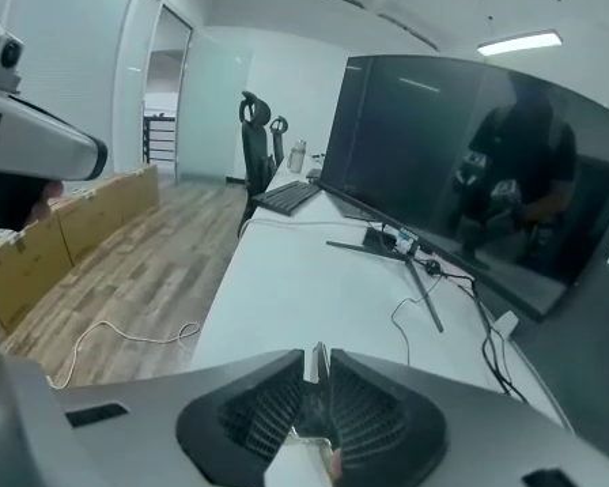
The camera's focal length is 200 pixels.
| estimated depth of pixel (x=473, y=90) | 9.4 inches. |
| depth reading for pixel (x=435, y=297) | 15.9 inches. |
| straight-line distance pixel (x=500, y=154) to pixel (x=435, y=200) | 5.7 inches. |
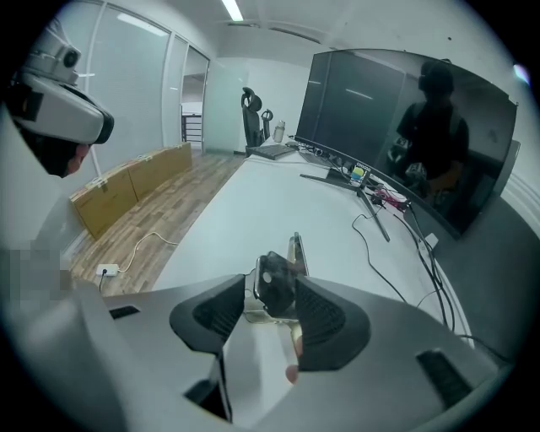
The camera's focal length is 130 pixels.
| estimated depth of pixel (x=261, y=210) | 9.5 inches. |
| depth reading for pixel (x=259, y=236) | 7.5 inches. |
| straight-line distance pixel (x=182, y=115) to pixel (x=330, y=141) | 159.7 inches. |
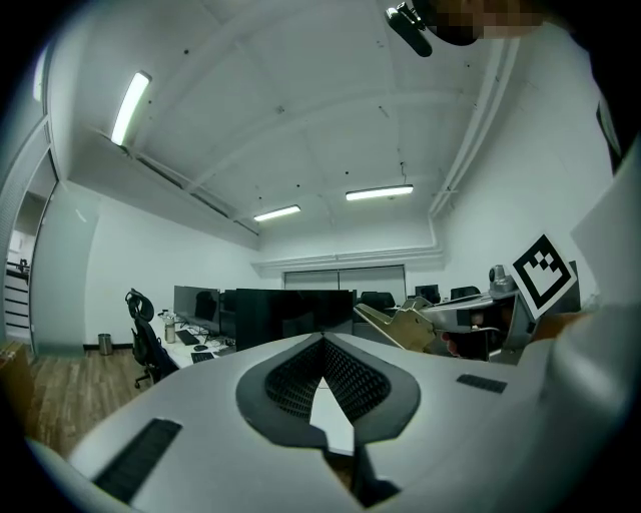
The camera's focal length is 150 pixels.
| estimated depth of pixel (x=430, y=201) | 122.8 inches. |
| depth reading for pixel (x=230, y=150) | 82.4 inches. |
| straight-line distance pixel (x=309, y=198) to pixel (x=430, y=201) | 116.7 inches. |
